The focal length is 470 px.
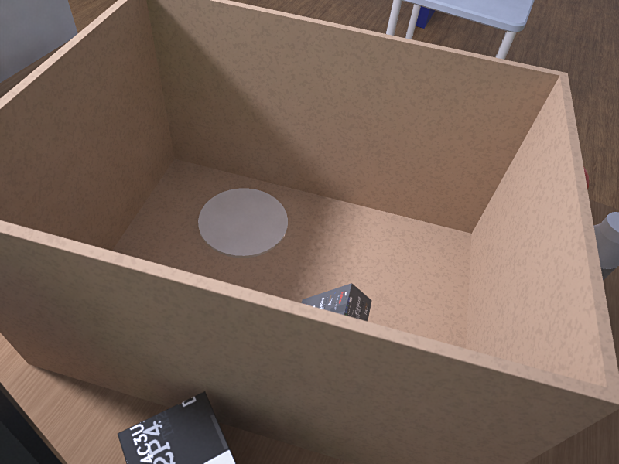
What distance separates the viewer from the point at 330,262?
52.9 cm

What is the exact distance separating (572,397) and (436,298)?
11.12 inches

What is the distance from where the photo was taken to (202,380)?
34.4cm

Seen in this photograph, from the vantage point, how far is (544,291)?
0.33 meters

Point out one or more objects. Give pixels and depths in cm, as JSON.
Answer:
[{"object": "coaster", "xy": [243, 223], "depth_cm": 54.9}]

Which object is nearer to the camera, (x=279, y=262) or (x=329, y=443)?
(x=329, y=443)

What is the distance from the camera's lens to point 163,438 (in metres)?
0.33

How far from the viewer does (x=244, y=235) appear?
538 millimetres

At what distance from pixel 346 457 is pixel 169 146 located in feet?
1.33

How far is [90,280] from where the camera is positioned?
0.27 m

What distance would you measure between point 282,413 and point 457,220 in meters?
0.33

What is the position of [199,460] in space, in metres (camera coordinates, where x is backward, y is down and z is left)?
(-0.321, 0.155, 0.075)

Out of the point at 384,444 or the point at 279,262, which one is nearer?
the point at 384,444

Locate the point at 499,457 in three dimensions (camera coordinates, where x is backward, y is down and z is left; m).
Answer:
(-0.309, 0.147, -0.124)

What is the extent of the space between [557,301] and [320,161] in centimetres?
31.4

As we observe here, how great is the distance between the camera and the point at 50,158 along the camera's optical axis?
37.9 centimetres

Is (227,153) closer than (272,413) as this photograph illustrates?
No

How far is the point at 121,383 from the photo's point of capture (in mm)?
402
